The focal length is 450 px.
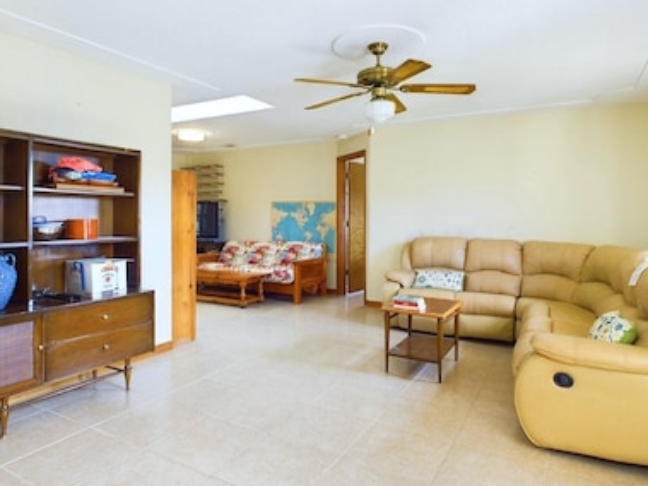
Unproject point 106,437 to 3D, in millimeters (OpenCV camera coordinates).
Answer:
(-1255, 1105, 2657)

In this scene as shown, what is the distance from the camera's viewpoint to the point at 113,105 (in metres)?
3.60

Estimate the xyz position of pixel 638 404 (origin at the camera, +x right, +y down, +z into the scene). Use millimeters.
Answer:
(1531, 774, 2268)

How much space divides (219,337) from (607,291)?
370 centimetres

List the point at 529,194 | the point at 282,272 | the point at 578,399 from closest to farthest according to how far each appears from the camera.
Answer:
the point at 578,399 → the point at 529,194 → the point at 282,272

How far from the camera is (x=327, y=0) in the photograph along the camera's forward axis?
2429mm

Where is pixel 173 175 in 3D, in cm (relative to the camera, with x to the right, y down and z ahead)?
(-148, -68, 434)

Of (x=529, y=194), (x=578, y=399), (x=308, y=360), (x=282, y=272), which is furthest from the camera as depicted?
(x=282, y=272)

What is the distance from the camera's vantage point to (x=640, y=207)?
4765mm

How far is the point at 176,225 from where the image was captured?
440cm

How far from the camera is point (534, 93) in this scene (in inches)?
171

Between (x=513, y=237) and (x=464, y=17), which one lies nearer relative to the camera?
(x=464, y=17)

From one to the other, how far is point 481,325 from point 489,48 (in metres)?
2.67

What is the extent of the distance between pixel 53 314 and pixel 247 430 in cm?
137

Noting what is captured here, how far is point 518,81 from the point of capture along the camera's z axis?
3944 millimetres

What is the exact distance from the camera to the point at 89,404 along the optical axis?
309 centimetres

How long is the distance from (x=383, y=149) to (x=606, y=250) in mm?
2842

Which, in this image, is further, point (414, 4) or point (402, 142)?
point (402, 142)

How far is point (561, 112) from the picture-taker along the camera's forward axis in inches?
195

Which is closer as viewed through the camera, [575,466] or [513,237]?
[575,466]

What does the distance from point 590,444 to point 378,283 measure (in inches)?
153

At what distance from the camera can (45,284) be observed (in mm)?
3186

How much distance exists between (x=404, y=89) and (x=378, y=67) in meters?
0.30
